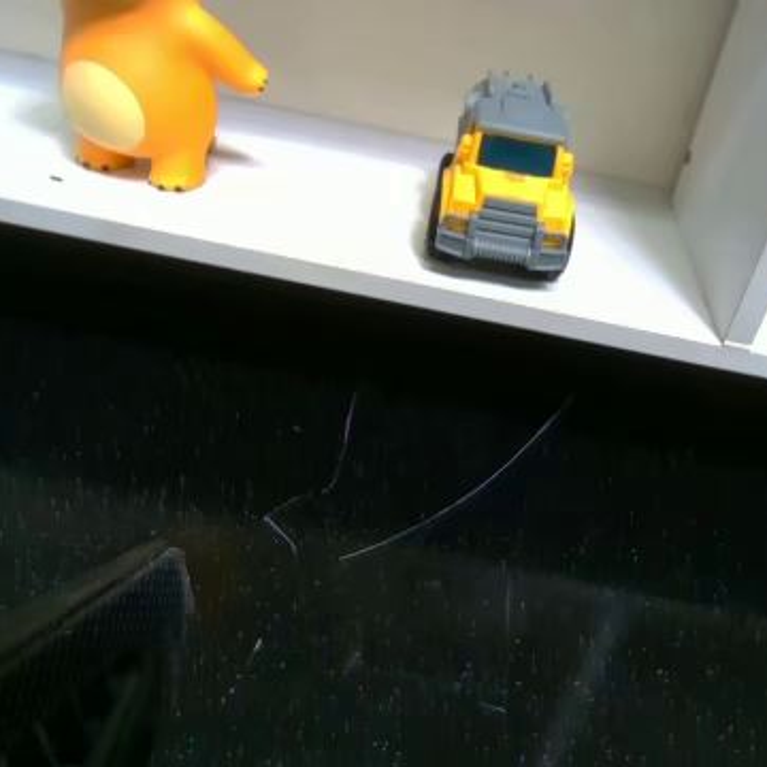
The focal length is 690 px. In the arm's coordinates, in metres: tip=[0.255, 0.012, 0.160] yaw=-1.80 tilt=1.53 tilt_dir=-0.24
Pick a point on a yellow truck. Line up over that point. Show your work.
Yellow truck: pixel (503, 171)
Where the gripper would land: below the image
Offset right in the image ≈ -0.006 m
Offset up in the image ≈ 0.233 m
Image right, in the arm's axes = (cos(yaw), sin(yaw)) = (cos(-1.80), sin(-1.80)) = (-0.227, -0.974)
Image up, in the arm's axes = (-sin(yaw), cos(yaw)) = (0.974, -0.227)
Move = offset right × image right + offset up × image up = -0.006 × (-0.227, -0.974) + 0.233 × (0.974, -0.227) = (0.228, -0.047) m
Target = tip + move = (0.255, 0.012) + (0.228, -0.047) = (0.483, -0.035) m
Distance to move = √(0.228² + (-0.047)²) = 0.233 m
Lined up before moving (within 0.02 m)? 0.233 ≥ 0.02, so no
